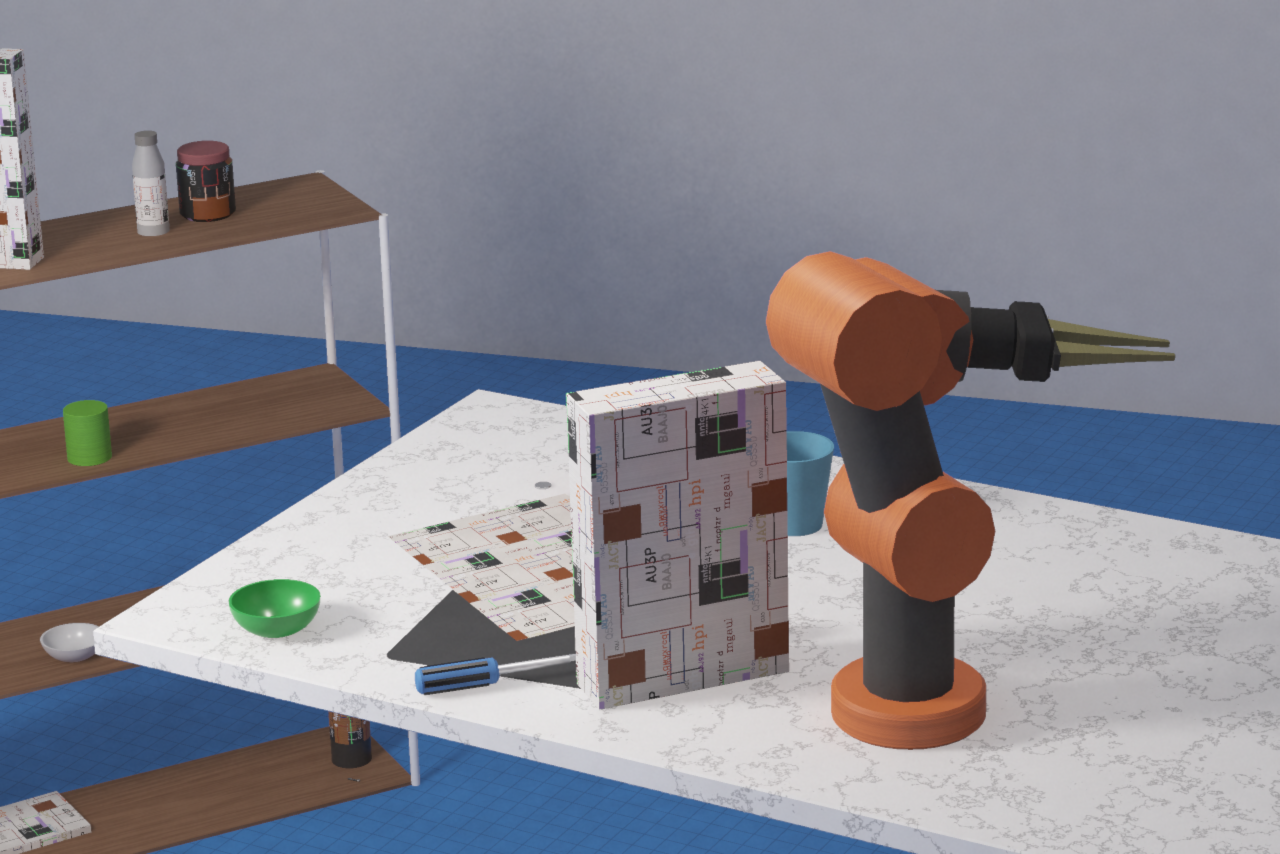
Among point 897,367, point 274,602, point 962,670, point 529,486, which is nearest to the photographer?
point 897,367

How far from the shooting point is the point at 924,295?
10.328ft

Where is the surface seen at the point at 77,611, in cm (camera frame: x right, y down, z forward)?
(-80.7, 26.5, 500.1)

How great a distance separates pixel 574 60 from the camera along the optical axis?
21.226 feet

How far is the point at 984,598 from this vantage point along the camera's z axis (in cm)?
345.8

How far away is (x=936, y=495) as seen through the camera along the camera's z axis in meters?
3.081

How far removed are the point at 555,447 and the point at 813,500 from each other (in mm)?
378

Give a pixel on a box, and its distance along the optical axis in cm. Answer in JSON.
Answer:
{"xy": [679, 533], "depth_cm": 321.6}

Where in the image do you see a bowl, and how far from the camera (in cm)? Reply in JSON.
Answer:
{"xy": [275, 607], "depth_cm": 346.1}

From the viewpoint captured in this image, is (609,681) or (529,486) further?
(529,486)

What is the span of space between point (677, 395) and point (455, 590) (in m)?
0.440

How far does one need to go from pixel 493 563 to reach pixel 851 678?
49.4cm

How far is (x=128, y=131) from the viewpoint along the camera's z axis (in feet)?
22.361

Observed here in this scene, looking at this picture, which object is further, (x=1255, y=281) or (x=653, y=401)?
(x=1255, y=281)

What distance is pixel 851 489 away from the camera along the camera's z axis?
314.5 centimetres

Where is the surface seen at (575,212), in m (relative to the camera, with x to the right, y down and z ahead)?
(-0.122, -0.405, 6.584)

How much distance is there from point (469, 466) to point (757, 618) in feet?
2.039

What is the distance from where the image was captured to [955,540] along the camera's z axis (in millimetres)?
3107

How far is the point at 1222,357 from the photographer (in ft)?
20.655
